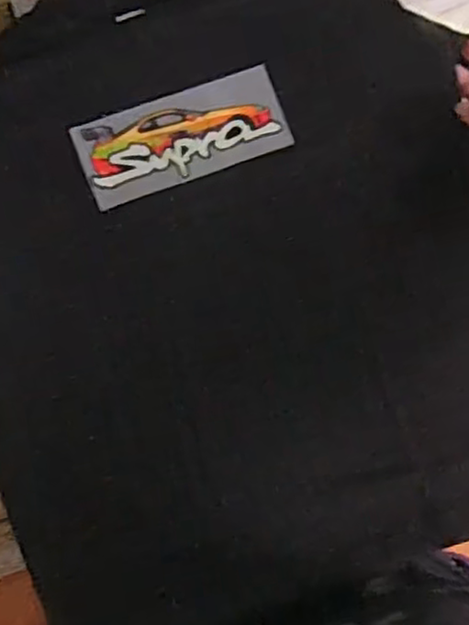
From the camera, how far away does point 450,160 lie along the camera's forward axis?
1.701 ft

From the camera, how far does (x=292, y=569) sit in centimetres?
47.3

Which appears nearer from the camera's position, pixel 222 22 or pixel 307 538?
pixel 307 538

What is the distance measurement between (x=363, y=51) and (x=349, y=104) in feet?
0.140

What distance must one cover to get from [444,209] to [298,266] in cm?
12.2

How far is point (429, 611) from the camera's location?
1.398 feet

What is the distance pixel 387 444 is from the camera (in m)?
0.495

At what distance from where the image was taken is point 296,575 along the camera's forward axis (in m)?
0.471

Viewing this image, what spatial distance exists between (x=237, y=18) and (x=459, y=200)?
230 millimetres

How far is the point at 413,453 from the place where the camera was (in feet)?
1.612

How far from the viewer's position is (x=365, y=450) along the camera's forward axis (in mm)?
495

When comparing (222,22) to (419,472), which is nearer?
(419,472)

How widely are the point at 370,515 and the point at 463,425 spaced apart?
96 mm

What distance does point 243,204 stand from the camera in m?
0.518

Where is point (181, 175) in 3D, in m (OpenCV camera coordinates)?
(-0.041, -0.107, 0.526)

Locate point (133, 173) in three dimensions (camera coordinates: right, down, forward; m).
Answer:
(-0.078, -0.109, 0.528)

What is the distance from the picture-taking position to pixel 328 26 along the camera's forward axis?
530 mm

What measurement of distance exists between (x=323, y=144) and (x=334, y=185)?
0.112 ft

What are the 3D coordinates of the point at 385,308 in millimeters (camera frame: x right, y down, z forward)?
(117, -3, 513)

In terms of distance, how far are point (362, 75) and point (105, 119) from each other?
0.207m
